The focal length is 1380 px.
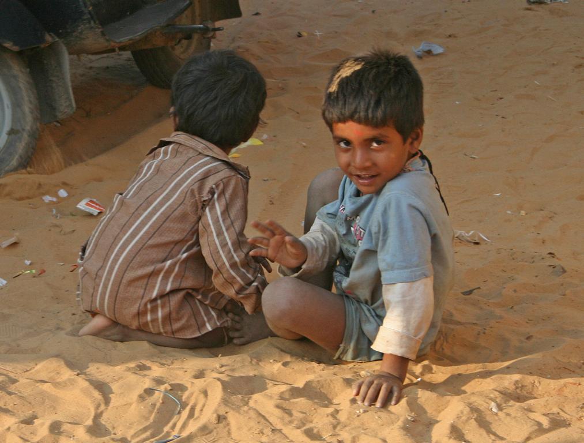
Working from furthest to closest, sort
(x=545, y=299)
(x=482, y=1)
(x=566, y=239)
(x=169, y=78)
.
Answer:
(x=482, y=1), (x=169, y=78), (x=566, y=239), (x=545, y=299)

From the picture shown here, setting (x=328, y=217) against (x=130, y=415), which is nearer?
(x=130, y=415)

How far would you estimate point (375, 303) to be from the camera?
16.7ft

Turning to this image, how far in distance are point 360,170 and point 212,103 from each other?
34.5 inches

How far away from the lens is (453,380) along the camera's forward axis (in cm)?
485

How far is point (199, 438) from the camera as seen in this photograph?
4.00 meters

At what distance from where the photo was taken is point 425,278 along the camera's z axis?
14.7 ft

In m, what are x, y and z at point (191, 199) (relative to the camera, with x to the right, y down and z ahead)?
(-0.37, -0.08, 5.17)

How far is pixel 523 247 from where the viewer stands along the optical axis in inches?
286

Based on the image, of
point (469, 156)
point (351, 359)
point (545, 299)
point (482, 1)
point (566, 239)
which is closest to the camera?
point (351, 359)

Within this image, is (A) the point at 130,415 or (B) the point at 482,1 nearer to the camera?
(A) the point at 130,415

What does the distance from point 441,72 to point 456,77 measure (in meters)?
0.32

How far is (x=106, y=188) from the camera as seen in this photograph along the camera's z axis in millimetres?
8633

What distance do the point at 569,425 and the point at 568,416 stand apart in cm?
12

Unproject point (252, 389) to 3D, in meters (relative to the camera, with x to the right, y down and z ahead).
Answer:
(-0.13, 0.56, 4.62)

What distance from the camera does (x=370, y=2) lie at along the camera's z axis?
56.8ft

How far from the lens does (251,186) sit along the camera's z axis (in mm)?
8852

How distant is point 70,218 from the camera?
7.93m

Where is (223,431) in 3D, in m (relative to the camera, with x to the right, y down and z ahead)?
(-0.20, 0.62, 4.05)

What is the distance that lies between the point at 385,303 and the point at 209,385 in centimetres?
64

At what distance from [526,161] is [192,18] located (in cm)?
319

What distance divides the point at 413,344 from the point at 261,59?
9313 mm

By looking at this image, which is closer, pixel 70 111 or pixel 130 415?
pixel 130 415
